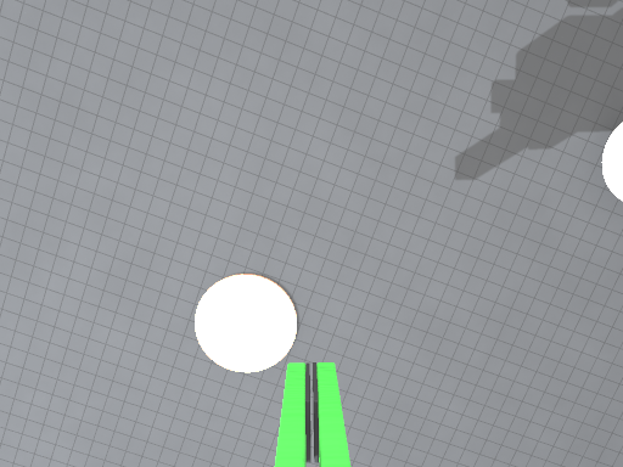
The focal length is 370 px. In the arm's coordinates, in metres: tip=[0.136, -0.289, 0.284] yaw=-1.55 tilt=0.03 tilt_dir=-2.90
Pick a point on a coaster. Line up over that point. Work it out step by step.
Coaster: pixel (246, 322)
Where the gripper would land: (307, 259)
Offset right in the picture ≈ -0.061 m
Offset up in the picture ≈ -0.061 m
Picture right, in the arm's axes = (cos(yaw), sin(yaw)) = (cos(-1.55), sin(-1.55)) = (0.021, -1.000)
Picture up, in the arm's axes = (-sin(yaw), cos(yaw)) = (1.000, 0.021)
Move = offset right × picture right + offset up × picture up = -0.061 × (0.021, -1.000) + (-0.061) × (1.000, 0.021) = (-0.062, 0.060) m
Target = tip + move = (0.136, -0.289) + (-0.062, 0.060) = (0.074, -0.229) m
Length of the move = √((-0.062)² + 0.060²) = 0.086 m
Lined up to begin with (within 0.02 m)? 0.086 ≥ 0.02, so no
